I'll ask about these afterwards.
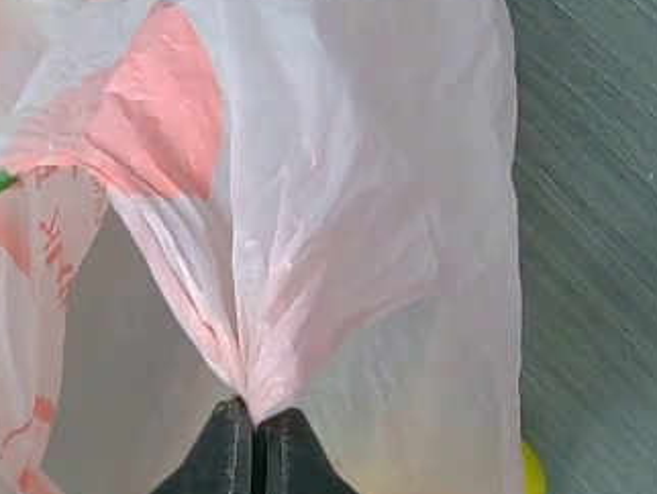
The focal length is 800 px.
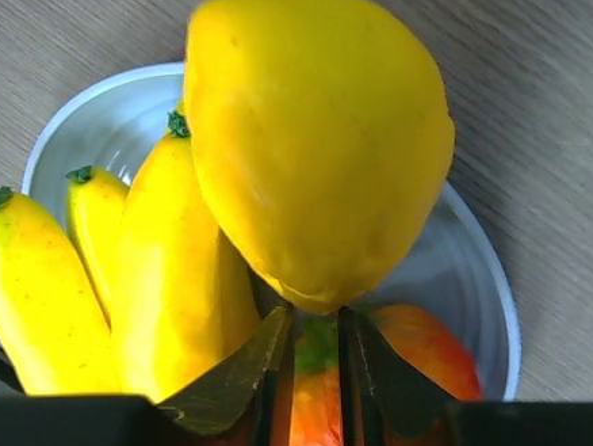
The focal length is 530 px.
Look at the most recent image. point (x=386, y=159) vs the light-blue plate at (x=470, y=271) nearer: point (x=386, y=159)
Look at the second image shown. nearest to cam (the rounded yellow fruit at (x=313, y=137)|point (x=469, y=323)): the rounded yellow fruit at (x=313, y=137)
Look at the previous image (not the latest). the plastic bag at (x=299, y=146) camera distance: 6 inches
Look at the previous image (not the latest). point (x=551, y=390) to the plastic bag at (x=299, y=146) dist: 10 inches
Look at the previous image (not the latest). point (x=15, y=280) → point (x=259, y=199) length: 5 inches
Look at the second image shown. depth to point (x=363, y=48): 4 inches
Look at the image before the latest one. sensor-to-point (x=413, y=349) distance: 11 inches
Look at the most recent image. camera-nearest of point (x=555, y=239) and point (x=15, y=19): point (x=555, y=239)
